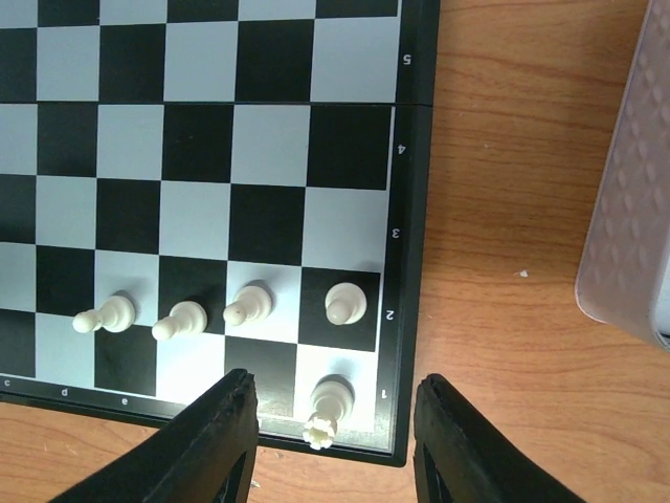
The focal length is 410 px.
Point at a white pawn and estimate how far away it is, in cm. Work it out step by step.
Pixel: (186, 319)
Edge pixels: (155, 324), (205, 315)
Apparent span = √((205 − 155)² + (324 − 315)²) = 51 px
Physical span ≈ 2.1 cm
Distance from the camera = focal length × physical span / apparent span = 410 × 2.1 / 51 = 16.9 cm
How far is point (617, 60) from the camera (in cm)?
15.4
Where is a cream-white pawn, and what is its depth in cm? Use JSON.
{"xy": [115, 316], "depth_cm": 17.2}
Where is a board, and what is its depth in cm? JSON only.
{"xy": [199, 149], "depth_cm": 16.9}
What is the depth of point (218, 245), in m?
0.171
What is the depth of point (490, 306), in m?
0.168
